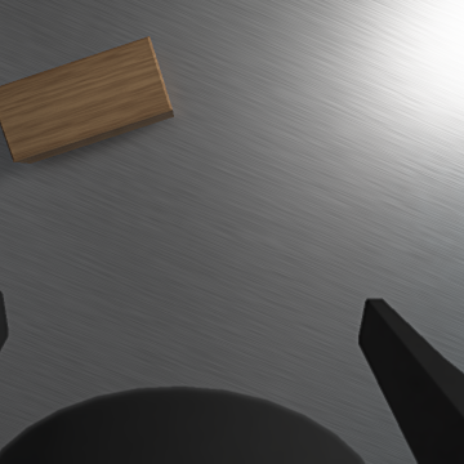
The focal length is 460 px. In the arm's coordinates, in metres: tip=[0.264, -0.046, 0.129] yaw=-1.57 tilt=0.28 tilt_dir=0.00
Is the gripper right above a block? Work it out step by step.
Block: pixel (81, 102)
Where the gripper would land: (184, 244)
Gap right in the image ≈ -0.050 m
Gap up in the image ≈ 0.071 m
Image right, in the arm's axes = (cos(yaw), sin(yaw)) = (cos(-1.57), sin(-1.57)) = (0.001, -1.000)
Image up, in the arm's axes = (-sin(yaw), cos(yaw)) = (1.000, 0.001)
Move = gap right · image right + gap up · image up = -0.050 · (0.001, -1.000) + 0.071 · (1.000, 0.001) = (0.071, 0.050) m
New position = tip + move = (0.264, -0.046) + (0.071, 0.050) = (0.335, 0.004) m
Length of the move = √(0.071² + 0.050²) = 0.087 m
Lined up (within 0.02 m)? 0.087 ≥ 0.02, so no
